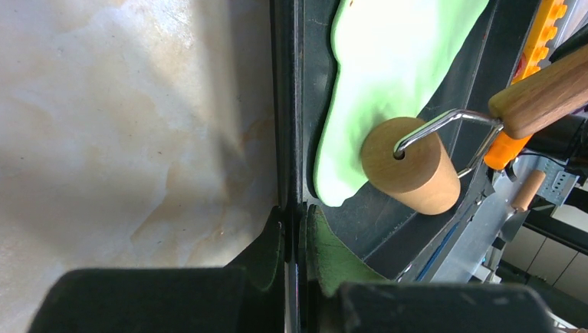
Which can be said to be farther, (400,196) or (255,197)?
(400,196)

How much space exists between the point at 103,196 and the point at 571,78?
21.3 centimetres

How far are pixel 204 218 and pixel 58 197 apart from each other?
1.97 inches

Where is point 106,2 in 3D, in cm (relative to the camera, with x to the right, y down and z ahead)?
(-4.4, -3.9, 7.8)

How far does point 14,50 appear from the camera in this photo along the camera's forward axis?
7.1 cm

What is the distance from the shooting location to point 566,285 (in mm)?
3307

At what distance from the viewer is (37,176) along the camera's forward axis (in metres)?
0.08

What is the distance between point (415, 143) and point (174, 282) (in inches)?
5.88

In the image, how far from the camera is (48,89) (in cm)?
7.8

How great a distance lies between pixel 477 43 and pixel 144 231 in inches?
10.07

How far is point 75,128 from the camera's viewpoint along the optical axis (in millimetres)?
85

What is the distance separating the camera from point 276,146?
0.14 m

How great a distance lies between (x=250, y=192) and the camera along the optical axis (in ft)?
0.46

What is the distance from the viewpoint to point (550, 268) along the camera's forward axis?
3.40 metres

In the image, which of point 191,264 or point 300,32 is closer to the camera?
point 300,32

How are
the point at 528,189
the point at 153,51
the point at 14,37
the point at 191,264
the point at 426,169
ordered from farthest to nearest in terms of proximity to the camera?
the point at 528,189, the point at 426,169, the point at 191,264, the point at 153,51, the point at 14,37

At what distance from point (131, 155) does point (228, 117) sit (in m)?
0.03

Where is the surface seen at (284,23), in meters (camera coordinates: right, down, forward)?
(-0.003, -0.045, 0.104)

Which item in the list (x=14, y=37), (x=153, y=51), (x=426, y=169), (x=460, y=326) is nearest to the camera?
(x=460, y=326)

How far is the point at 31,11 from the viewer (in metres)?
0.07

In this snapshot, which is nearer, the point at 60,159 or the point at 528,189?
the point at 60,159

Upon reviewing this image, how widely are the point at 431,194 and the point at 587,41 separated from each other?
11.3 cm

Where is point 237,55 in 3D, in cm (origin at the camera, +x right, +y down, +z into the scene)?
(-1.8, -3.6, 10.9)
